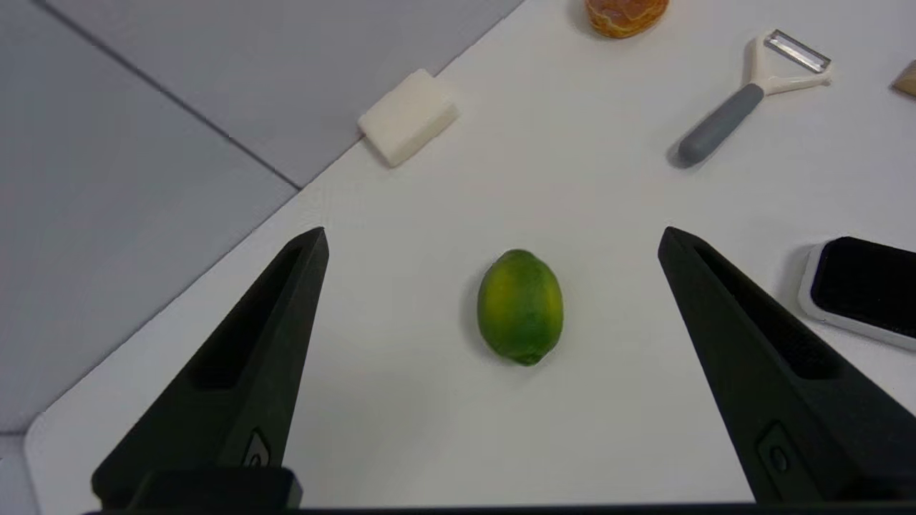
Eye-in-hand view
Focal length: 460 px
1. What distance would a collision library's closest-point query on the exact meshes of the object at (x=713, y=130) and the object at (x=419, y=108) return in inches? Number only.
7.9
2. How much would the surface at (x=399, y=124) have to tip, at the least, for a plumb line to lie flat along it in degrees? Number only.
87
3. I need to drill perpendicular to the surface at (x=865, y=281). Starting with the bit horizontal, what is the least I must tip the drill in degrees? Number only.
89
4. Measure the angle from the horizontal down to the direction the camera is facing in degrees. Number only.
68
